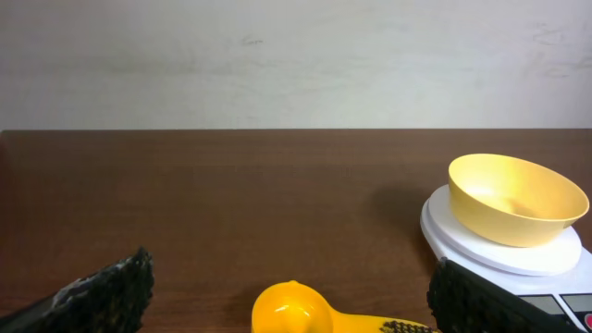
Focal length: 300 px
Question: Required end-effector translation to the yellow scoop at column 292, row 310?
Answer: Left 0.003 meters; down 0.142 meters; forward 0.099 meters.

Question: up/down in my cam frame to face the scale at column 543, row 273
Answer: Down.

Question: Tell me whether the bowl at column 516, row 203 is left or right of the end effector.
Answer: Right.

Question: I'm aiming for the scale: left or right from here?
Answer: Right.

Question: How far forward until the jaws are level with the bowl at column 516, row 203?
Answer: 0.217 meters.

Question: Say the depth of the scale.
Answer: 0.271 meters.

